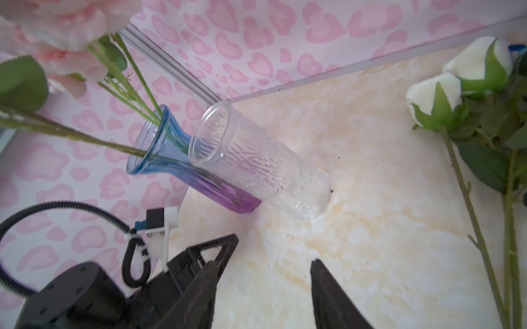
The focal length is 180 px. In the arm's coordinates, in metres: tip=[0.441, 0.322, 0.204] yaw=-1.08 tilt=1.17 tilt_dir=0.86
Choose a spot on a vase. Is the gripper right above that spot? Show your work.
Vase: at (163, 141)
Going straight down, the gripper lands at: (365, 280)
Error right in the image ≈ -0.138 m
Error up in the image ≈ 0.140 m
Image right, in the arm's axes = (cos(yaw), sin(yaw)) = (cos(-1.08), sin(-1.08)) = (0.471, -0.882)
Image up, in the arm's axes = (-sin(yaw), cos(yaw)) = (0.882, 0.471)
Move = error right × image right + error up × image up = -0.138 × (0.471, -0.882) + 0.140 × (0.882, 0.471) = (0.058, 0.188) m
Goal = tip + move = (0.441, 0.322) + (0.058, 0.188) = (0.499, 0.510) m
Distance to move = √(0.058² + 0.188²) = 0.197 m
Lined up (within 0.02 m)? 0.197 ≥ 0.02, so no
